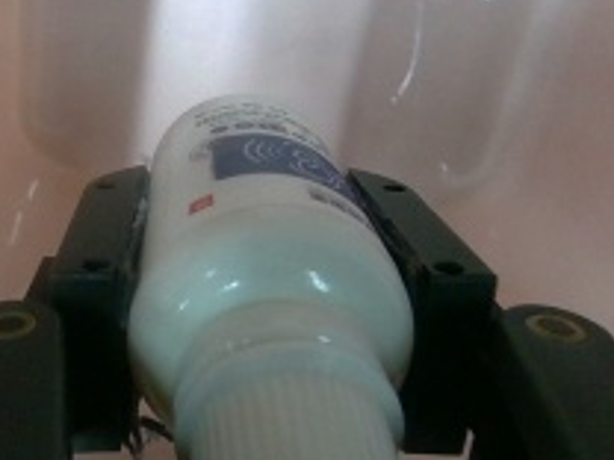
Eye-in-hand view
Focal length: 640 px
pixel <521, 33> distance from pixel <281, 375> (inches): 5.9
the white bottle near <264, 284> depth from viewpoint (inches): 2.8
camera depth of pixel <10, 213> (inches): 6.8
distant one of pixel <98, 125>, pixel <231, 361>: pixel <98, 125>
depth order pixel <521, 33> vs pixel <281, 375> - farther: pixel <521, 33>
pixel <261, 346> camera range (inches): 2.6
